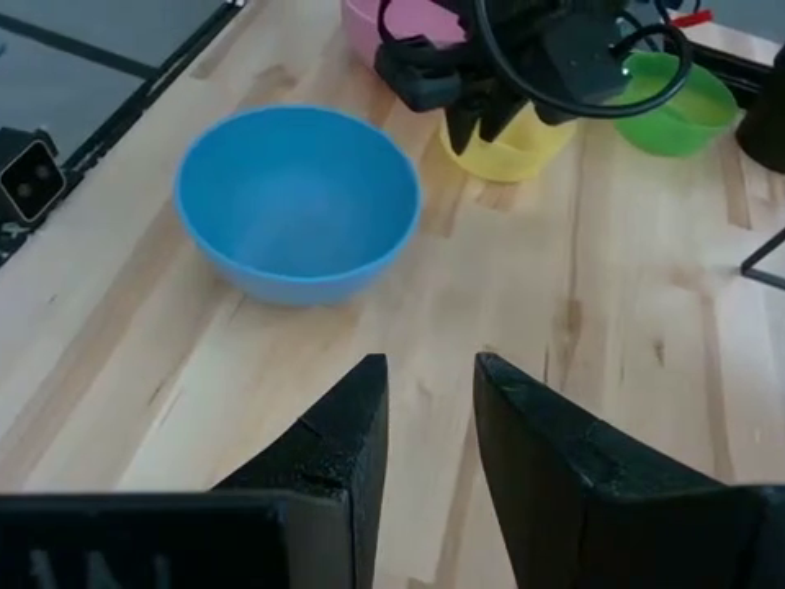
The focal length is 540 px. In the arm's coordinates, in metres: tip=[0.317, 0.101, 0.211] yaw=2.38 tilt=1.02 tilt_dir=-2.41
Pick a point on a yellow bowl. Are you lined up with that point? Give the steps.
Yellow bowl: at (509, 161)
Going straight down, the gripper lands at: (359, 581)
Error right in the picture ≈ 0.111 m
Error up in the picture ≈ 0.310 m
Picture right, in the arm's axes = (cos(yaw), sin(yaw)) = (cos(2.38), sin(2.38)) = (-0.724, 0.690)
Picture up, in the arm's axes = (-sin(yaw), cos(yaw)) = (-0.690, -0.724)
Move = error right * picture right + error up * picture up = 0.111 * (-0.724, 0.690) + 0.310 * (-0.690, -0.724) = (-0.294, -0.148) m
New position = tip + move = (0.317, 0.101) + (-0.294, -0.148) = (0.023, -0.047) m
Length of the move = sqrt((-0.294)^2 + (-0.148)^2) = 0.329 m
Lined up (within 0.02 m)? 0.329 >= 0.02, so no
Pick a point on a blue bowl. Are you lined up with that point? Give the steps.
Blue bowl: at (298, 185)
Going straight down, the gripper lands at: (359, 581)
Error right in the picture ≈ -0.058 m
Error up in the picture ≈ 0.258 m
Picture right, in the arm's axes = (cos(yaw), sin(yaw)) = (cos(2.38), sin(2.38)) = (-0.724, 0.690)
Picture up, in the arm's axes = (-sin(yaw), cos(yaw)) = (-0.690, -0.724)
Move = error right * picture right + error up * picture up = -0.058 * (-0.724, 0.690) + 0.258 * (-0.690, -0.724) = (-0.136, -0.227) m
New position = tip + move = (0.317, 0.101) + (-0.136, -0.227) = (0.181, -0.126) m
Length of the move = sqrt((-0.136)^2 + (-0.227)^2) = 0.265 m
Lined up (within 0.02 m)? 0.265 >= 0.02, so no
